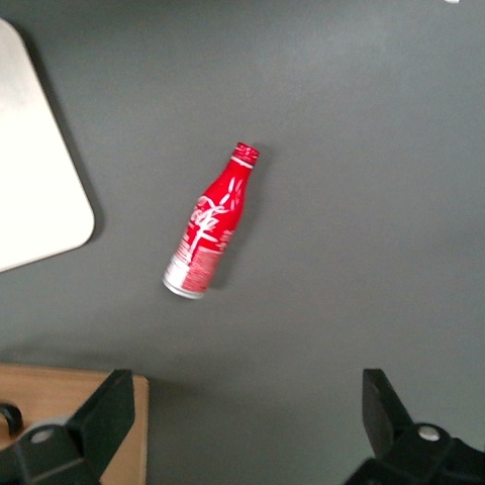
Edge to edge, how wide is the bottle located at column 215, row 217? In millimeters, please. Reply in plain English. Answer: The estimated width of the bottle located at column 215, row 217 is 50 mm.
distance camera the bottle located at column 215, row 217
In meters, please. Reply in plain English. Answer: The z-distance from the camera to the bottle located at column 215, row 217 is 0.426 m.
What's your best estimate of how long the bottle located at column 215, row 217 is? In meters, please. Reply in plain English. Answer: A ruler laid along the bottle located at column 215, row 217 would read about 0.188 m.
